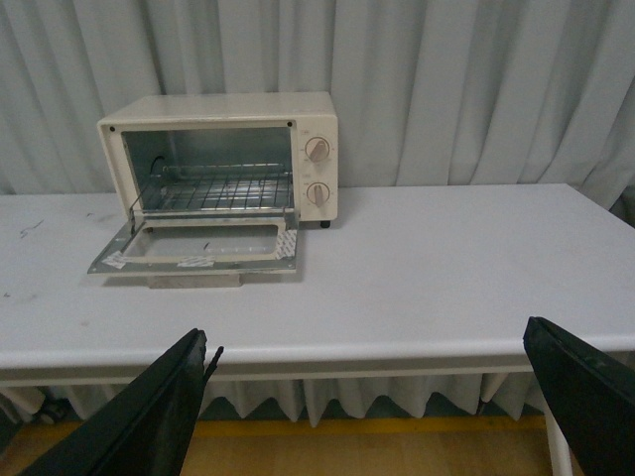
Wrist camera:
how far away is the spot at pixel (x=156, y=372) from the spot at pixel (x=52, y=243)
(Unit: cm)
Just about 70.8 cm.
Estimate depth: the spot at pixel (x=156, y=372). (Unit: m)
Estimated at 0.082 m.
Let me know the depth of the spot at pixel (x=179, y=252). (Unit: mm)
599 mm from the camera.
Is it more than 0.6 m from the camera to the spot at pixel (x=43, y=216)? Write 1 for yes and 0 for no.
1
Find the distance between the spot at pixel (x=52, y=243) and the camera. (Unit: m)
Approximately 0.657 m.
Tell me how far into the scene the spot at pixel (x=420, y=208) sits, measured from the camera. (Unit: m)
Depth: 0.778 m.
